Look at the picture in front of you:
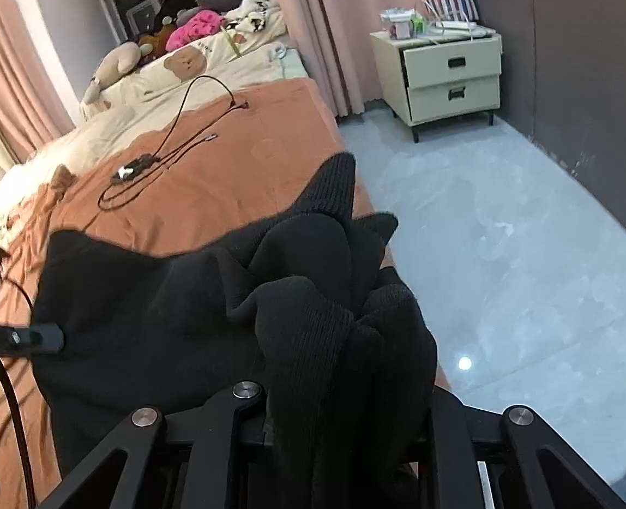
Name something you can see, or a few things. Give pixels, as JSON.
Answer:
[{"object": "pale green nightstand", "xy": [450, 83]}, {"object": "orange cover", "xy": [248, 177]}]

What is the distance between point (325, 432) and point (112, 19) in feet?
8.962

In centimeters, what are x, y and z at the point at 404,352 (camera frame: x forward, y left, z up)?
(7.2, -2.0, -2.2)

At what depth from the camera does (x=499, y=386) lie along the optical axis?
0.566 m

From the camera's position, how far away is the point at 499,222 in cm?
86.8

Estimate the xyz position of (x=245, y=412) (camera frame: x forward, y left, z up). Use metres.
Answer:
(0.076, 0.017, -0.038)

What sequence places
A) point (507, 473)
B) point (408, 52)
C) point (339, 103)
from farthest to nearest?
1. point (339, 103)
2. point (408, 52)
3. point (507, 473)

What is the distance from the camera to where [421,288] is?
31.32 inches

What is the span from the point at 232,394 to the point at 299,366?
1.01 inches

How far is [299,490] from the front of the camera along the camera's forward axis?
0.213 feet

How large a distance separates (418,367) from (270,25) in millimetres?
1773

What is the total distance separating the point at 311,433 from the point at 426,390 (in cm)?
2.7

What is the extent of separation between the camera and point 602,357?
19.84 inches

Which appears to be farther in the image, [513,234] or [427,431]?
[513,234]

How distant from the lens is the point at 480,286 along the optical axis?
745 mm

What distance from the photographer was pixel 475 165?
1.081 metres

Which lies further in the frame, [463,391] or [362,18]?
[362,18]

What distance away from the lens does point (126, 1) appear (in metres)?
1.713
